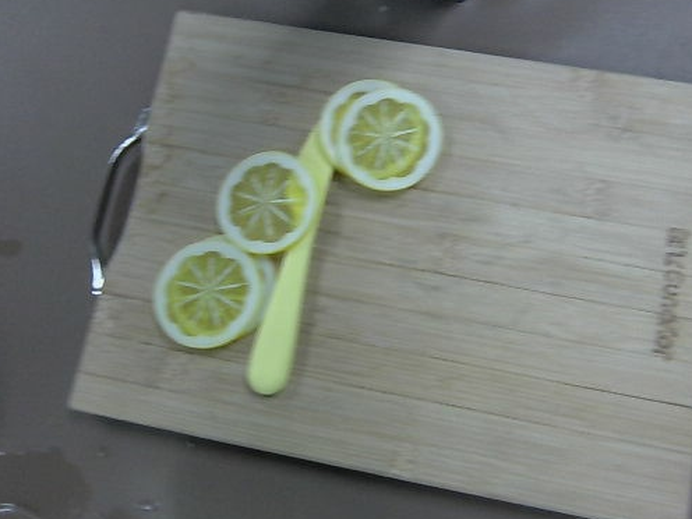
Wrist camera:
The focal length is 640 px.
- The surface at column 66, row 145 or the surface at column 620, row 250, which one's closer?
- The surface at column 620, row 250
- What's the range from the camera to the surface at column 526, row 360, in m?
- 0.334 metres
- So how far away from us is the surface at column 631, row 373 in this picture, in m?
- 0.327 metres
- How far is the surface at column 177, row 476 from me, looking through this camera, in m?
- 0.362 metres
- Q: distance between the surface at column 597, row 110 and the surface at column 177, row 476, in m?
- 0.309 metres
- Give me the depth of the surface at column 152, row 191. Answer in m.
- 0.376 metres
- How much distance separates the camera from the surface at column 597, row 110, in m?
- 0.353 metres
